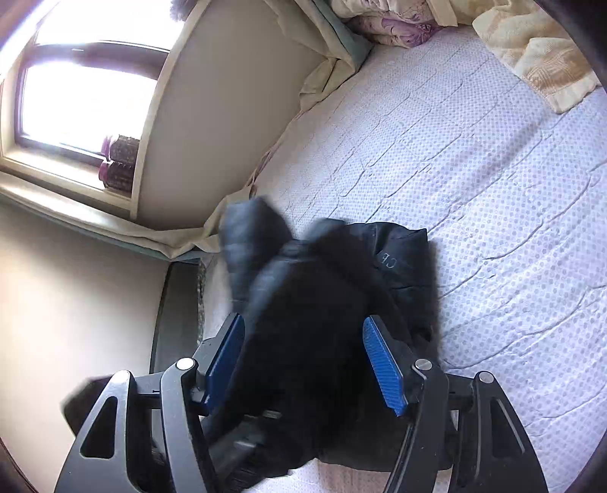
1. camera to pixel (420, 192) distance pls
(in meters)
0.233
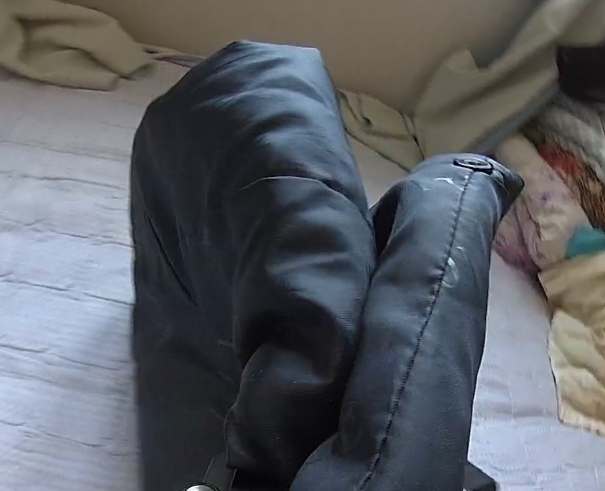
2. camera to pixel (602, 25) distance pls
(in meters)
0.566
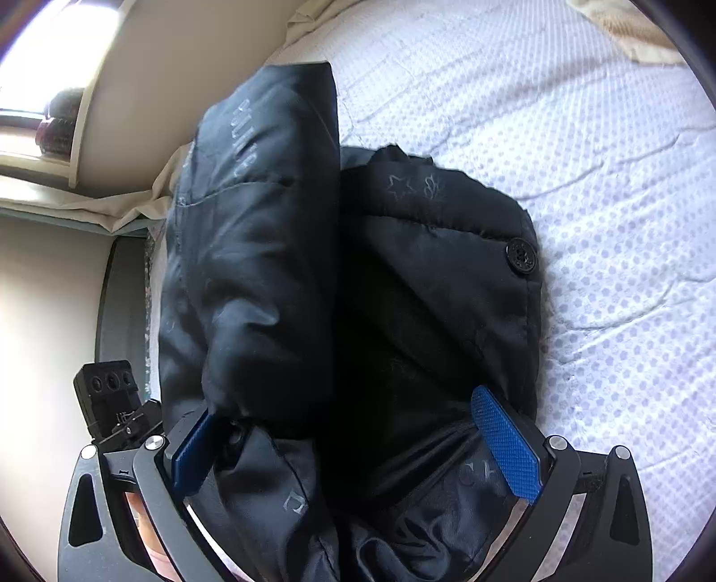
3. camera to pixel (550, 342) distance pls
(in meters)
0.105
